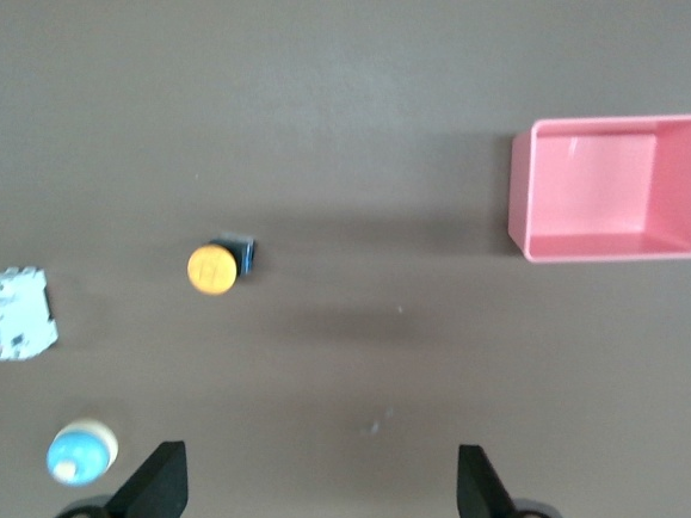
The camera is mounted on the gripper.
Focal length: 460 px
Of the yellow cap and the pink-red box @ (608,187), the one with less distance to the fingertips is the yellow cap.
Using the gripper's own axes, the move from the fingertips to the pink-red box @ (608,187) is 24.5 cm to the right, 12.1 cm up and 27.3 cm forward.
